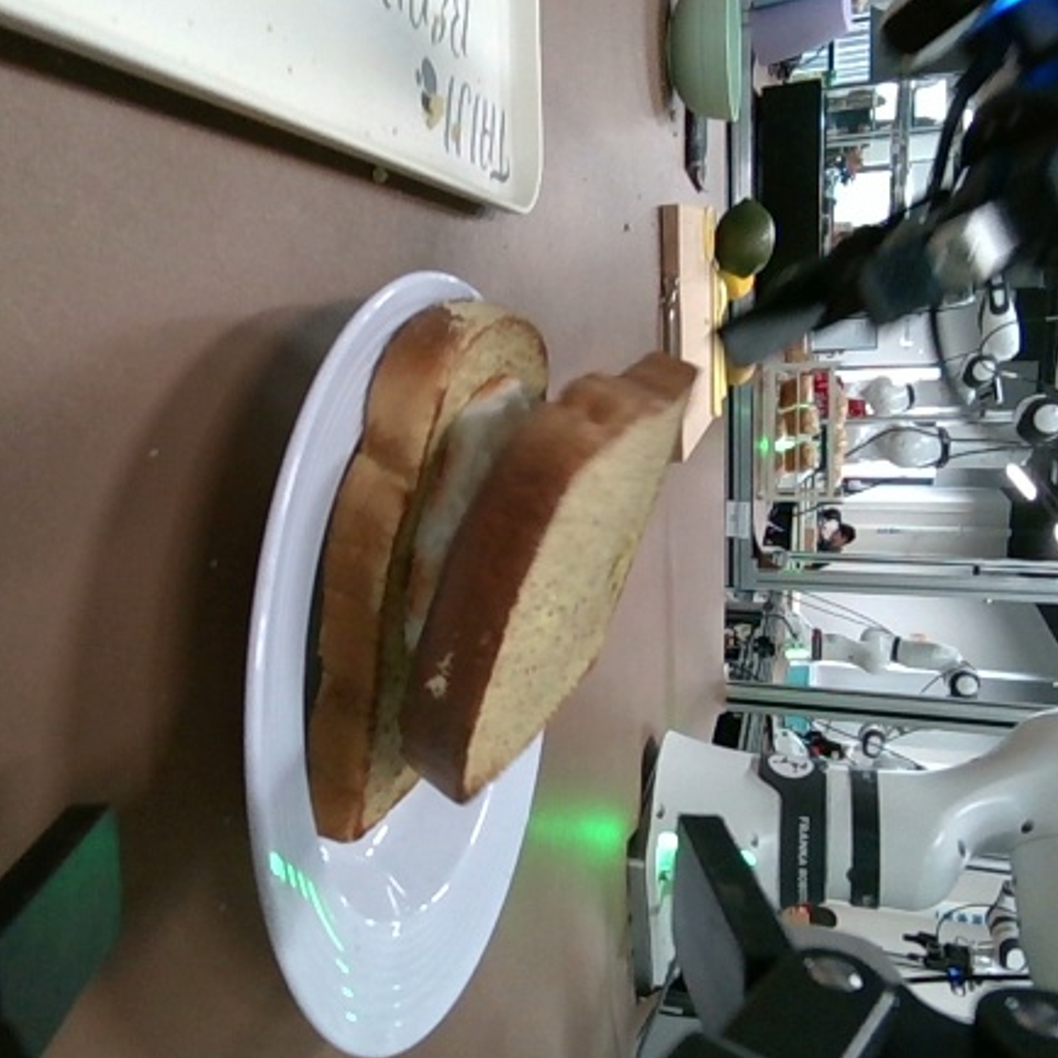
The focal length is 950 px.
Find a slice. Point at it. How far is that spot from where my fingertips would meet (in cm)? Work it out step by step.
Where the fingertips would meet: at (399, 865), depth ≈ 16.4 cm
Slice: at (552, 532), depth ≈ 20.4 cm
Forward = object depth − fingertip depth = 20.4 − 16.4 = 4.0 cm
Right of the fingertips ≈ 3.0 cm
Down from the fingertips ≈ -5.7 cm
Straight-line distance = √(forward² + right² + down²) = √(4.0² + 3.0² + (-5.7)²) = 7.6 cm
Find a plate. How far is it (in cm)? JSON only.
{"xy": [383, 917], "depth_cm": 26.3}
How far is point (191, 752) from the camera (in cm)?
21.9
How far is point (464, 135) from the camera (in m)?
0.376
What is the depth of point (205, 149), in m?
0.221
